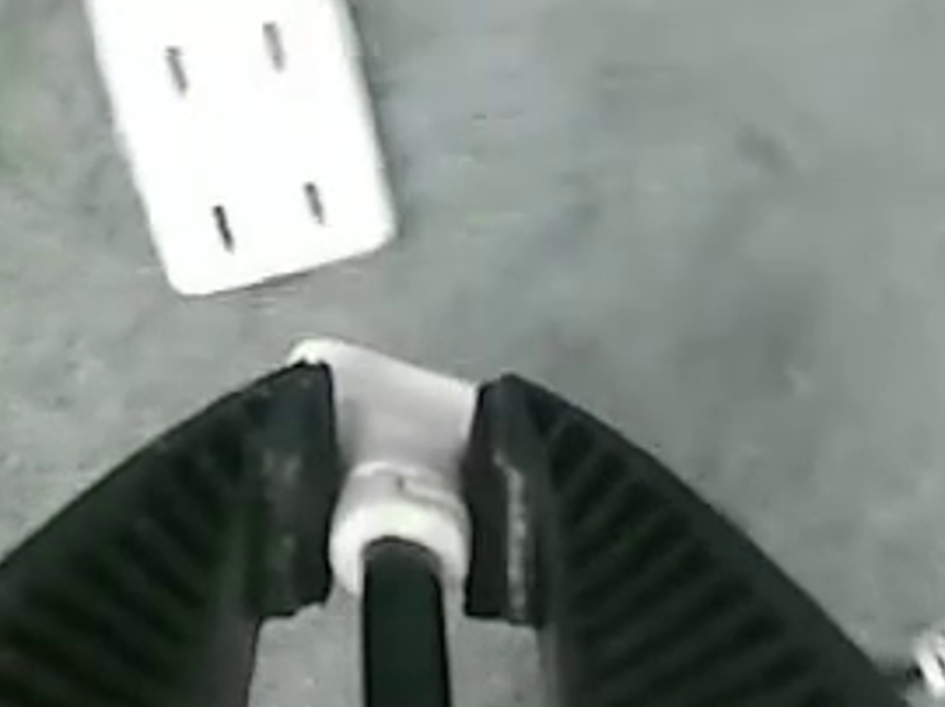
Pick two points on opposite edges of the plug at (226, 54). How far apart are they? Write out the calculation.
Physical span ≈ 3.0 cm
Endpoints: (105, 88), (348, 21)
Span in pixels = √((348 − 105)² + (88 − 21)²) = 252 px
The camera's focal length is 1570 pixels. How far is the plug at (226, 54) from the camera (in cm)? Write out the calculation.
Depth = focal length × physical span / span in pixels = 1570 × 3.0 / 252 = 18.7 cm
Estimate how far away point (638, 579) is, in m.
0.11
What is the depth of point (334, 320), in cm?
22.7
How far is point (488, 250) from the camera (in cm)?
22.9
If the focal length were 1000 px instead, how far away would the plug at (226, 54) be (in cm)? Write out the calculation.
Depth = focal length × physical span / span in pixels = 1000 × 3.0 / 252 = 11.9 cm
